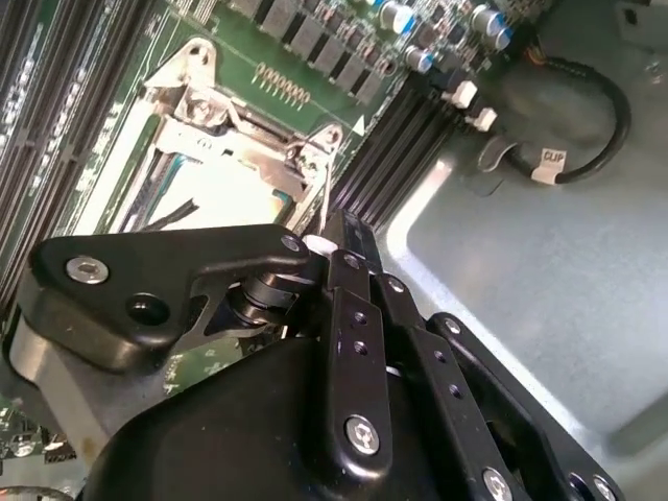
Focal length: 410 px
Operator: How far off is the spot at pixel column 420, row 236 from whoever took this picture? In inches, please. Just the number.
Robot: 8.0
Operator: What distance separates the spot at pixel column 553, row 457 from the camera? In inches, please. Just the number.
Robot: 3.2
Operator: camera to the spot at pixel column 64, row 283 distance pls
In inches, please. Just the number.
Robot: 2.5
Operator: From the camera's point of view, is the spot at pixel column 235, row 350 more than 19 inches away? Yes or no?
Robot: no
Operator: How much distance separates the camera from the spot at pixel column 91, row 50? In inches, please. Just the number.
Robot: 4.1
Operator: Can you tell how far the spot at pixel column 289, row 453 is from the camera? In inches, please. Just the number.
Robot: 2.4
